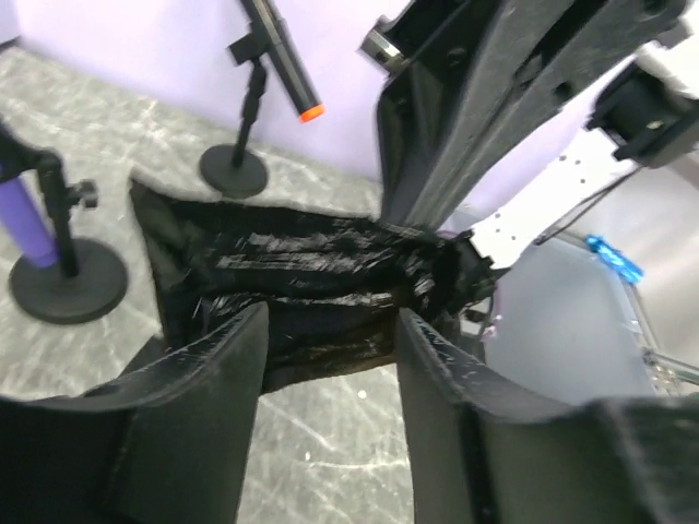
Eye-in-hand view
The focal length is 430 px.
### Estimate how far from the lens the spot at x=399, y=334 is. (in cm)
13.1 cm.

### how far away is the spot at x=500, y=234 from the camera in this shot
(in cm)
54.0 cm.

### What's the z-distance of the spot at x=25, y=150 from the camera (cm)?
34.0 cm.

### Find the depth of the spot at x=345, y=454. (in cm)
49.4 cm.

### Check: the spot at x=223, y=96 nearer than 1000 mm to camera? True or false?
True.

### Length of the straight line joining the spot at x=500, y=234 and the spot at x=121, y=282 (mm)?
467 mm.

